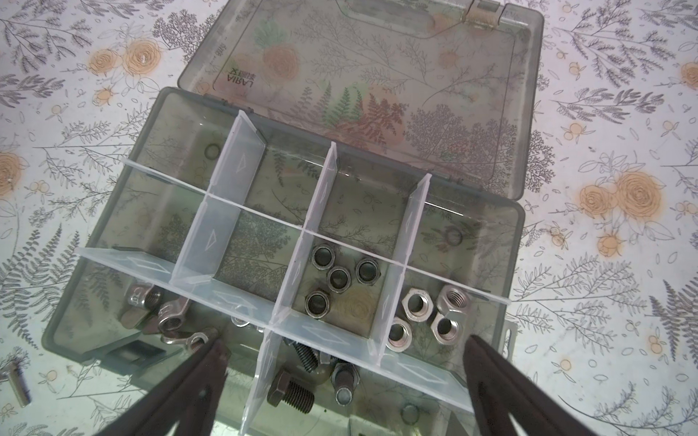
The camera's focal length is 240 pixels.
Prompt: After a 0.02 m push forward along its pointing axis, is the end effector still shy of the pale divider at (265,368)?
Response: yes

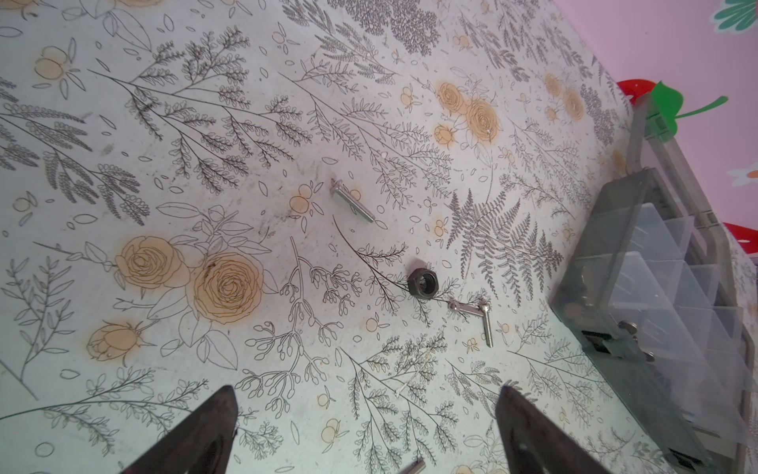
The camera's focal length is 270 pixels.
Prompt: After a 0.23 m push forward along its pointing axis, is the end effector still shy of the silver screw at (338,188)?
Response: no

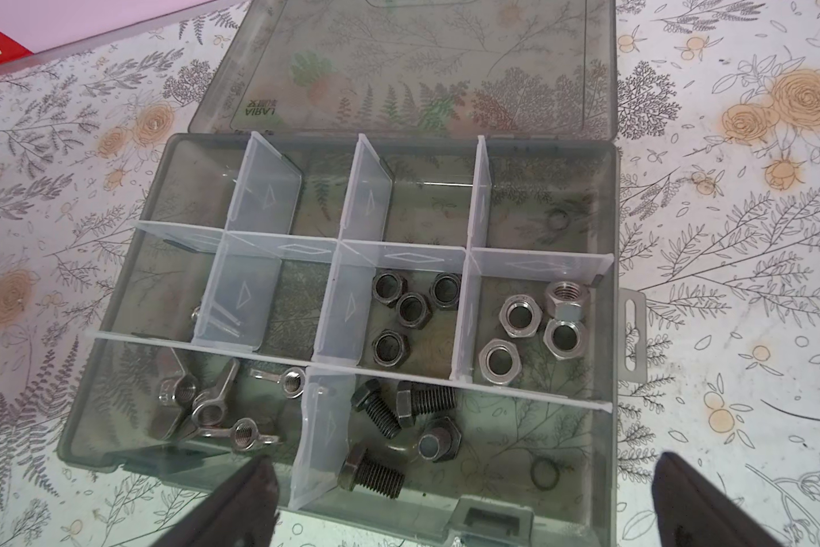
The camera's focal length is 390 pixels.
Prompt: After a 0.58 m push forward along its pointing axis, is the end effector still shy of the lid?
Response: no

